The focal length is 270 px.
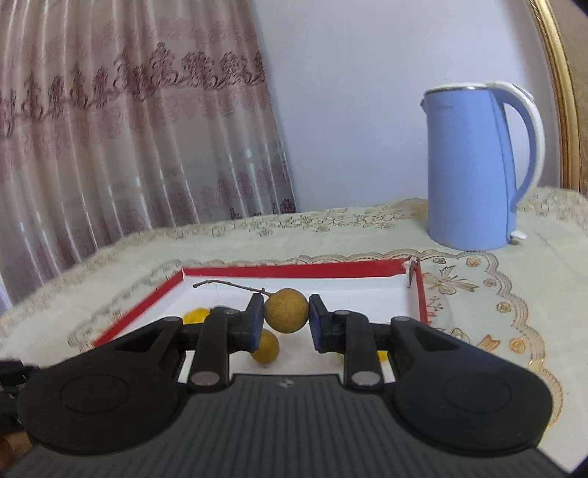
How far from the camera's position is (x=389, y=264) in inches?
11.22

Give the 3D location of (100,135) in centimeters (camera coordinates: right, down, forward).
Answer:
(-73.2, -38.5, 85.2)

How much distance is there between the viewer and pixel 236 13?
3.603ft

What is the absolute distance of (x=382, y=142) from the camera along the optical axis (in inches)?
42.09

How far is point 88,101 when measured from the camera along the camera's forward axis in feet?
2.63

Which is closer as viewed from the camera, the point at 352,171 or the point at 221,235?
the point at 221,235

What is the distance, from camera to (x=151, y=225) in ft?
3.30

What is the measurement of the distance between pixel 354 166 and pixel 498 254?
0.95 metres

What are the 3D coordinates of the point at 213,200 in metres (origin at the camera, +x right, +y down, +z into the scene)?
(-0.317, -0.142, 1.174)

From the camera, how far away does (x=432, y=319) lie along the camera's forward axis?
8.93 inches

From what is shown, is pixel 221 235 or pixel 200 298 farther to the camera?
pixel 221 235

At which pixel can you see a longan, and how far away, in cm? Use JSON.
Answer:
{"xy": [286, 310], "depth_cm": 12.0}

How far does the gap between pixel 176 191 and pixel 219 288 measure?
2.766 ft

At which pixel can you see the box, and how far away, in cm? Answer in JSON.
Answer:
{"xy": [294, 272], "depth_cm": 32.7}

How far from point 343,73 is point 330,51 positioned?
4.92 inches

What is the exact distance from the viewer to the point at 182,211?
1.12m

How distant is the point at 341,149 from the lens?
1.19 metres

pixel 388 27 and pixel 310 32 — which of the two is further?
pixel 310 32

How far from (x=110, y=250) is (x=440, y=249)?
32.92 inches
